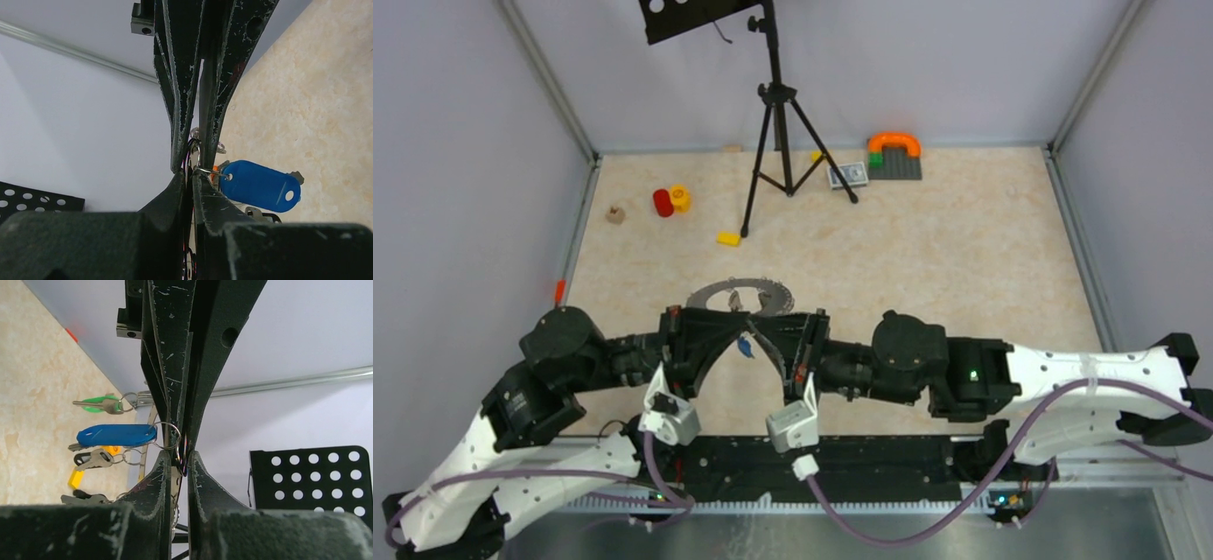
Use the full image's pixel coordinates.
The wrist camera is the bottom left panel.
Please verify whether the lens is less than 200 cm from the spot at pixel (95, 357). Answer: Yes
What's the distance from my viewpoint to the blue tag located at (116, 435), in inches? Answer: Close to 5 in.
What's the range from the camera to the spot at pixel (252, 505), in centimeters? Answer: 67 cm.
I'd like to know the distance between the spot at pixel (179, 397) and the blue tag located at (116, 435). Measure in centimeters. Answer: ~4 cm
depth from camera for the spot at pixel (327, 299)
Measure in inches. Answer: Around 25 in.
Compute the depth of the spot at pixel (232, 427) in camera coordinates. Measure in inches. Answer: 36 in.
